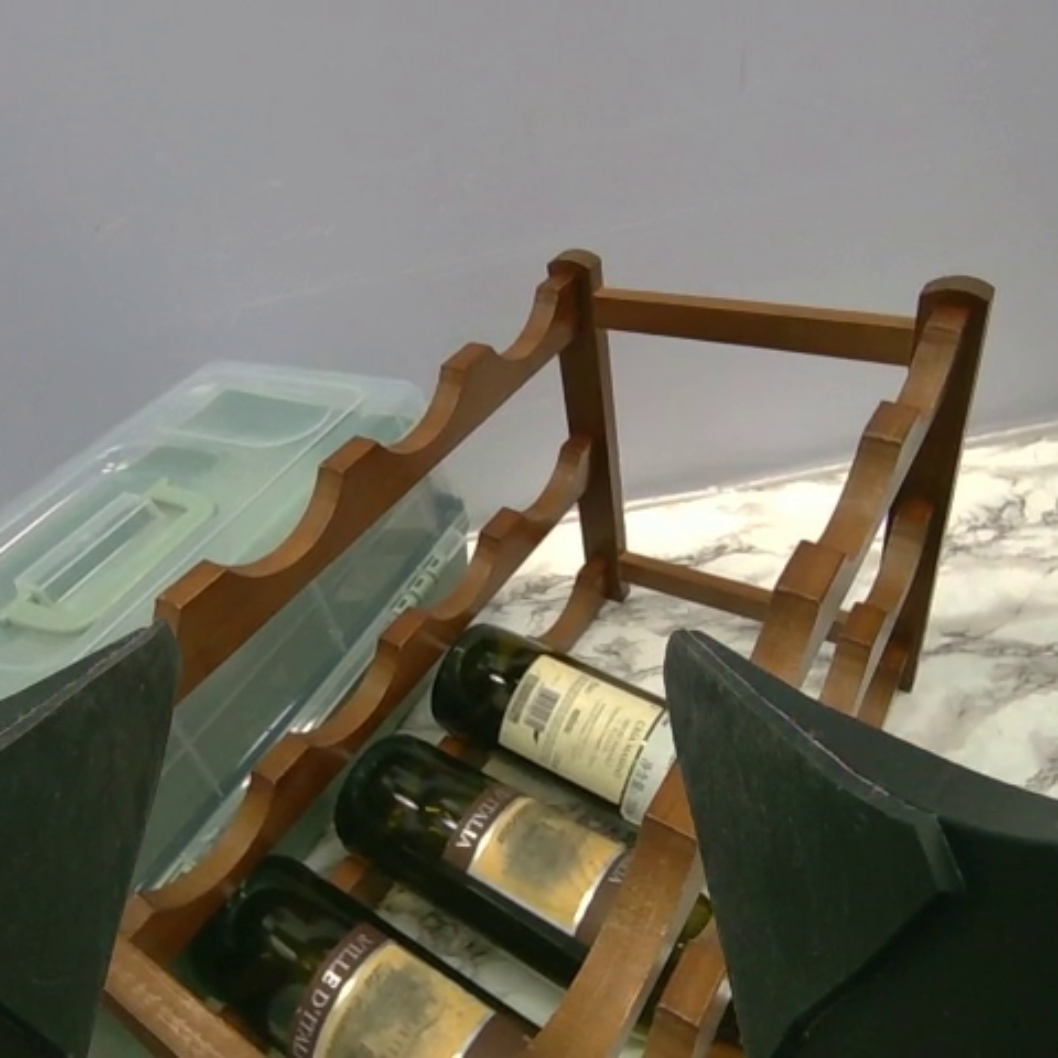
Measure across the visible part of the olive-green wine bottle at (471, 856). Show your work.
Actual size ≈ 6.7 cm
Edges: (443, 907), (510, 788)
Size in the image = √((510 − 443)² + (907 − 788)²) = 137 px
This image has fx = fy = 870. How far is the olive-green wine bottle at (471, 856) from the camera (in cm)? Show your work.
Distance = focal length × actual size ÷ size in the image = 870 × 6.7 ÷ 137 = 42.5 cm
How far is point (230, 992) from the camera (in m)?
0.406
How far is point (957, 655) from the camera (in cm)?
56.3
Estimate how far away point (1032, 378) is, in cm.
72.2
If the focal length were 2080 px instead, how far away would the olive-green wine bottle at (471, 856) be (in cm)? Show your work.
Distance = focal length × actual size ÷ size in the image = 2080 × 6.7 ÷ 137 = 101.7 cm
